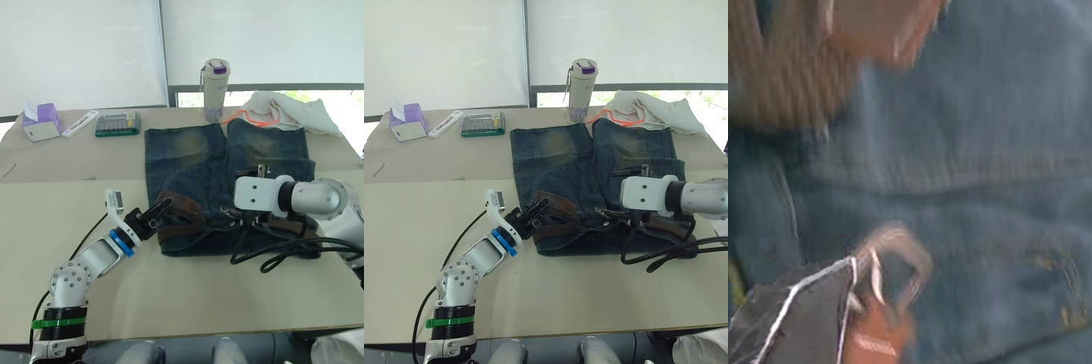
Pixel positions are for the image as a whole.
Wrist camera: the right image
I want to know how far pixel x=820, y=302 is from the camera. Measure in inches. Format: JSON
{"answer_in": 3.5}
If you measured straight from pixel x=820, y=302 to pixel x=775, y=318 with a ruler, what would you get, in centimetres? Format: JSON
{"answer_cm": 1.4}
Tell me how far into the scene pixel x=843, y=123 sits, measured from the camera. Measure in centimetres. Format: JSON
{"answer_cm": 19.3}
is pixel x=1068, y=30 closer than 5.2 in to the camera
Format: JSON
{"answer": false}
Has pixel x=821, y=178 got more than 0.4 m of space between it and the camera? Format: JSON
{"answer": false}
